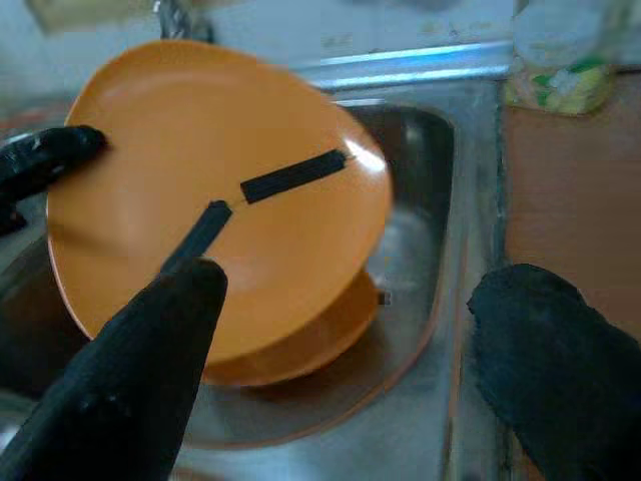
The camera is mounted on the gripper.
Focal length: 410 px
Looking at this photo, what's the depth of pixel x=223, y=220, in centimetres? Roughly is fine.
26

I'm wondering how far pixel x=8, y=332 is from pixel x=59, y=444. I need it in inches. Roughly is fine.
13

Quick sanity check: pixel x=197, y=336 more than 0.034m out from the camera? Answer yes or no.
Yes

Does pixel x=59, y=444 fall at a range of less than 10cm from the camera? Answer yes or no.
Yes

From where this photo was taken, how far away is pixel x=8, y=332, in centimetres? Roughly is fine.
31

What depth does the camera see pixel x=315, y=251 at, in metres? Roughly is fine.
0.25

